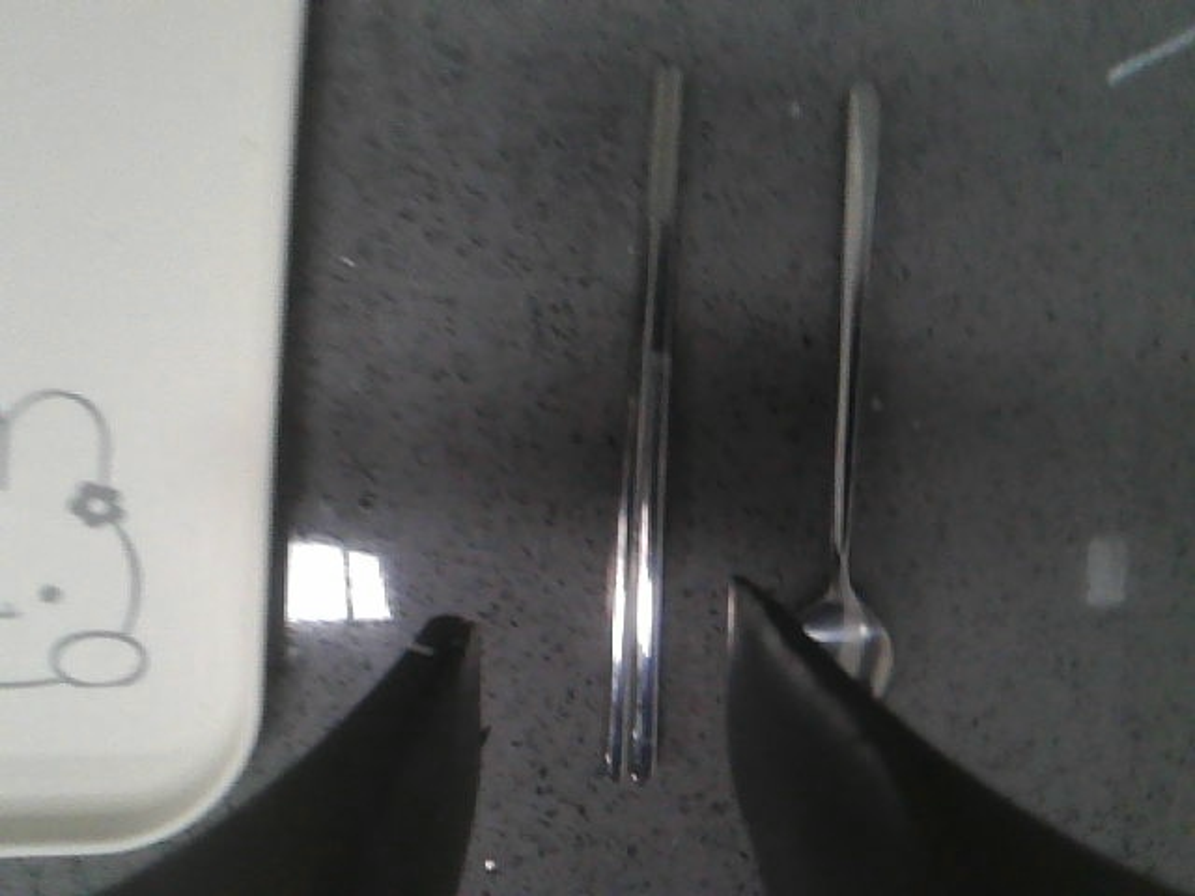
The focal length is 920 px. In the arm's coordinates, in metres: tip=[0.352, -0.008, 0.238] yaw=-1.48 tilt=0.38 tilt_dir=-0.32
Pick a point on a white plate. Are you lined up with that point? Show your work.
White plate: pixel (146, 112)
Spot straight below the gripper: (534, 547)
Error right in the image ≈ -0.090 m
Error up in the image ≈ 0.108 m
Image right, in the arm's axes = (cos(yaw), sin(yaw)) = (cos(-1.48), sin(-1.48)) = (0.091, -0.996)
Image up, in the arm's axes = (-sin(yaw), cos(yaw)) = (0.996, 0.091)
Move = error right * image right + error up * image up = -0.090 * (0.091, -0.996) + 0.108 * (0.996, 0.091) = (0.099, 0.099) m
Target = tip + move = (0.352, -0.008) + (0.099, 0.099) = (0.451, 0.091) m
Length of the move = sqrt(0.099^2 + 0.099^2) = 0.140 m
Lined up (within 0.02 m)? 0.140 >= 0.02, so no
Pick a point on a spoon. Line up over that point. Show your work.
Spoon: pixel (841, 620)
Spot straight below the gripper: (534, 547)
Error right in the image ≈ 0.083 m
Error up in the image ≈ -0.024 m
Image right, in the arm's axes = (cos(yaw), sin(yaw)) = (cos(-1.48), sin(-1.48)) = (0.091, -0.996)
Image up, in the arm's axes = (-sin(yaw), cos(yaw)) = (0.996, 0.091)
Move = error right * image right + error up * image up = 0.083 * (0.091, -0.996) + (-0.024) * (0.996, 0.091) = (-0.016, -0.085) m
Target = tip + move = (0.352, -0.008) + (-0.016, -0.085) = (0.336, -0.093) m
Length of the move = sqrt((-0.016)^2 + (-0.085)^2) = 0.086 m
Lined up before moving (within 0.02 m)? 0.086 >= 0.02, so no
